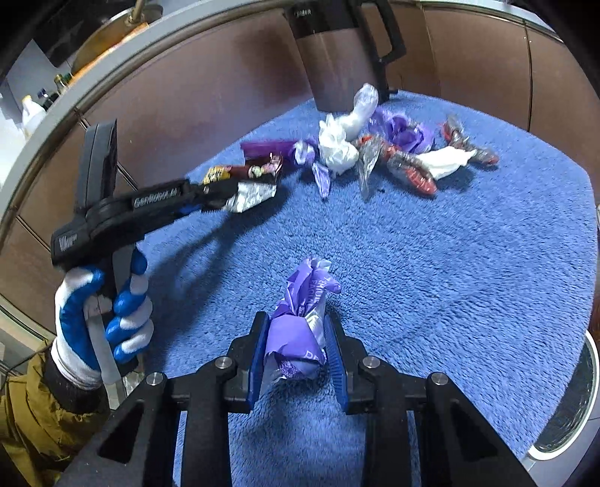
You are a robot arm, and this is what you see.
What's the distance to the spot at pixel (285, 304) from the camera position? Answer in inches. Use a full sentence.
Along the camera's viewing axis, the spot at pixel (285, 304) is 4.5 in out.

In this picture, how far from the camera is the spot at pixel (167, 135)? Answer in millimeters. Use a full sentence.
Relative to the camera, the spot at pixel (167, 135) sits at a depth of 345 mm.

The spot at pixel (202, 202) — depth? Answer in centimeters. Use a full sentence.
From the viewpoint of this photo, the spot at pixel (202, 202) is 18.1 cm away.

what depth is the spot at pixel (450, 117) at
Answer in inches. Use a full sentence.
Measured from the camera, the spot at pixel (450, 117) is 8.2 in away.

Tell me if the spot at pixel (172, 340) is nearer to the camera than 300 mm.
yes

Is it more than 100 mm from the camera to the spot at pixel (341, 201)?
yes

